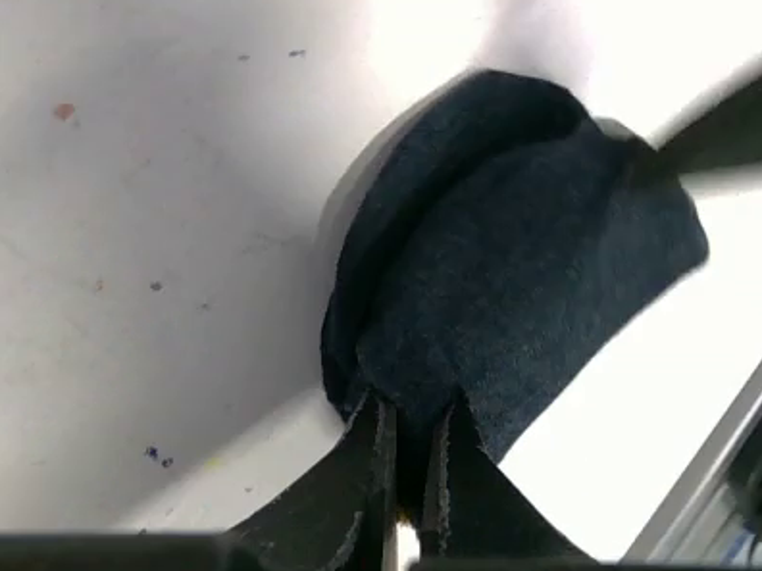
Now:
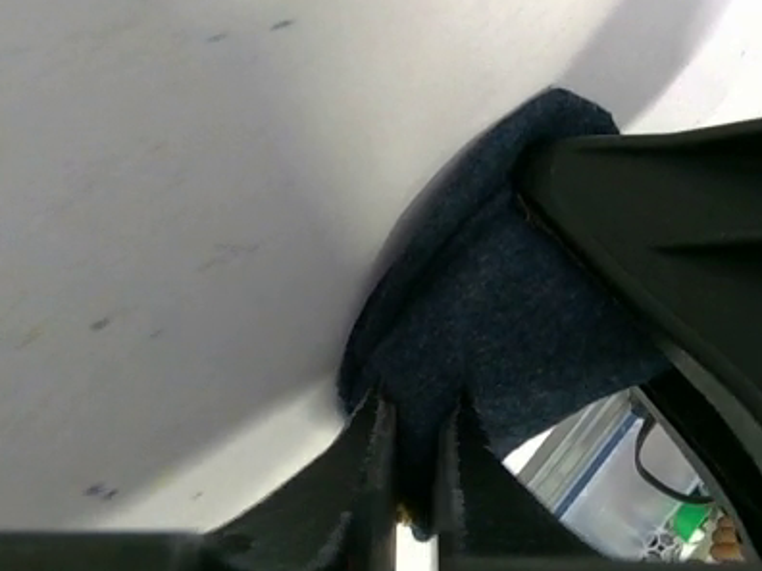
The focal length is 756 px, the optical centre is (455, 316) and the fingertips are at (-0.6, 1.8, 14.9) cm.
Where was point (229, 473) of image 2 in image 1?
[279, 472]
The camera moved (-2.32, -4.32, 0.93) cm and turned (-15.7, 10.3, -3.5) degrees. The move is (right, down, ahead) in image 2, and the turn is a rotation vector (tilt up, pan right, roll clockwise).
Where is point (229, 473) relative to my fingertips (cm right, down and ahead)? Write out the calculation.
Same point in image 1: (279, 472)
Lens distortion: small
Without the rotation = (279, 472) rotated by (15.7, -10.3, 3.5) degrees = (128, 249)
Shift in y = 249 − 473 = -224 px
Pixels from centre = 249 − 316 = -67 px
Depth = (focal length × move down − pixels from centre × move ahead) ÷ shift = (756 × (-4.32) − (-67) × 0.93) ÷ (-224) = (-3265.92 − (-62.31)) ÷ (-224) = -3203.61 ÷ (-224) = 14.3 cm
Right of the camera = (x − centre x) × depth ÷ focal length = (229 − 455) × 14.3 ÷ 756 = -4.3 cm
Down from the camera = (y − centre y) × depth ÷ focal length = (473 − 316) × 14.3 ÷ 756 = 3.0 cm
Offset = (right, down, depth) − fingertips = (-4.3, 3.0, 14.3) − (-0.6, 1.8, 14.9) = (-3.7, 1.2, -0.6) cm
Between the fingers? maybe
